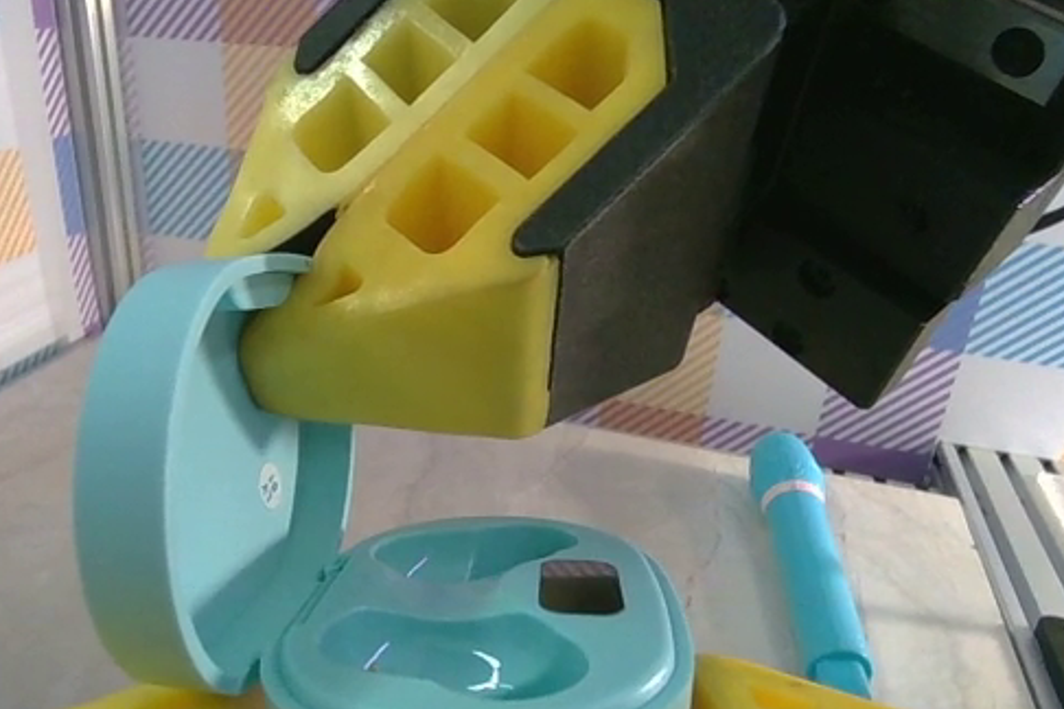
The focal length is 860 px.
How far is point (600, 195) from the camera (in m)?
0.089
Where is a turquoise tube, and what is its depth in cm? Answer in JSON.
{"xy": [804, 554], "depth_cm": 47.6}
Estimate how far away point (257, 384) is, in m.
0.102
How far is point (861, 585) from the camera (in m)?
0.504
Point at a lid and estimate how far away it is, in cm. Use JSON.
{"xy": [193, 469], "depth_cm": 8.5}
